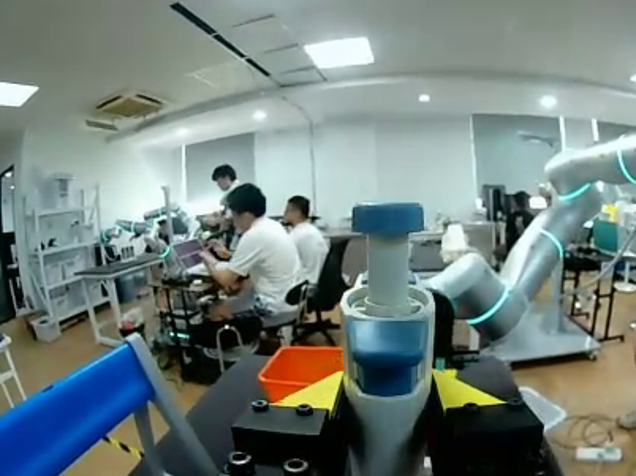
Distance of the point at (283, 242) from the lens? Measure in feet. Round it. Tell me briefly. About 7 feet.
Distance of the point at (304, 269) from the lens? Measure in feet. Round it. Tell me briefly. About 8 feet.
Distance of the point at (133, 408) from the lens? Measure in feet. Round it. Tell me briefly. About 1 foot.
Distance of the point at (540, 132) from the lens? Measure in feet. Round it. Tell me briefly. About 15 feet.
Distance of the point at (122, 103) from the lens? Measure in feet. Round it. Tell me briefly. About 11 feet.
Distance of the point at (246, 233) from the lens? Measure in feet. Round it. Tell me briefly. About 7 feet.
